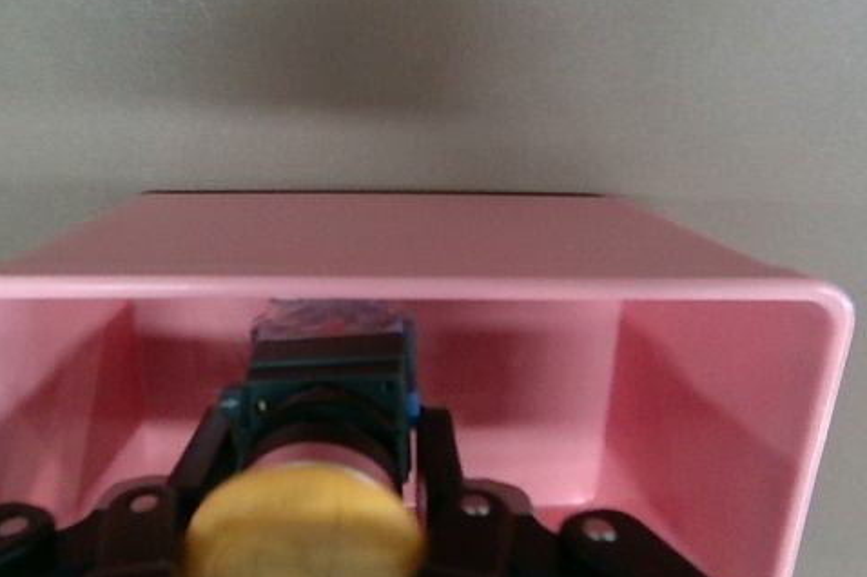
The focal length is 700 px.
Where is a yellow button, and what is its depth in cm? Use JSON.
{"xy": [303, 545], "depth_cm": 10.3}
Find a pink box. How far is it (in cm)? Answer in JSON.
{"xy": [737, 374], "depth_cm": 14.0}
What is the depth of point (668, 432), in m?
0.166
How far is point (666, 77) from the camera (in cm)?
17.3
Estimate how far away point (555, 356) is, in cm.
19.1
